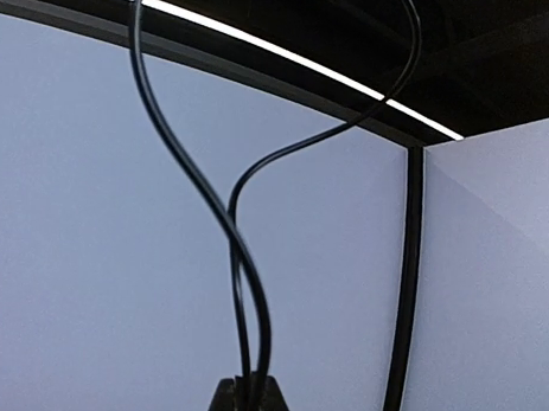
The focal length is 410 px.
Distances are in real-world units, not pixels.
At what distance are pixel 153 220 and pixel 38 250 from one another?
0.185 m

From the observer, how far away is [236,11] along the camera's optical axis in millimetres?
2283

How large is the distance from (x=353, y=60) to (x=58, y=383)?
110.69 inches

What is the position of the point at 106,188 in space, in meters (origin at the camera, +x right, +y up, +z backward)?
(-0.253, 0.023, -0.576)

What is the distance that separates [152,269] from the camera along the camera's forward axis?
0.611 meters

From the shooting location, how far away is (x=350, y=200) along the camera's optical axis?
2.777 ft

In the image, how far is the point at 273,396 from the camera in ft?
0.276

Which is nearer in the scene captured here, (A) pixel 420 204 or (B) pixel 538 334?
(B) pixel 538 334

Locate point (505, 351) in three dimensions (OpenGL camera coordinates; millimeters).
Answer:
(467, -296, -696)

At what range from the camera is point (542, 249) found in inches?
26.58

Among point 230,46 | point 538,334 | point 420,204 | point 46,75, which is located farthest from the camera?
point 230,46

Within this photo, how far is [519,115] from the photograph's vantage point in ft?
10.778

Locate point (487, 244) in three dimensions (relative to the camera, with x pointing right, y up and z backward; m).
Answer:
(0.453, -0.088, -0.784)

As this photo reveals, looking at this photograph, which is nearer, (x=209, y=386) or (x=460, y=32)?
(x=209, y=386)

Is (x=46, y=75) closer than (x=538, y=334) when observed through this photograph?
Yes

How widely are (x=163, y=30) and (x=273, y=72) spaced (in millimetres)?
821

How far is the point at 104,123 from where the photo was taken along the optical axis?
0.579m

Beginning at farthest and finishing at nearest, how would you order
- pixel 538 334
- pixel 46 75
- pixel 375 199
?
pixel 375 199 → pixel 538 334 → pixel 46 75

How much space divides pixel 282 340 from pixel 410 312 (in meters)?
0.352

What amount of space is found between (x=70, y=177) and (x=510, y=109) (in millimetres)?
3716

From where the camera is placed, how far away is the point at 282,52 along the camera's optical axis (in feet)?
7.660

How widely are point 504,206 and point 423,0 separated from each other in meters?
2.089

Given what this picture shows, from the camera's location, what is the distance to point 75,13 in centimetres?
204.0
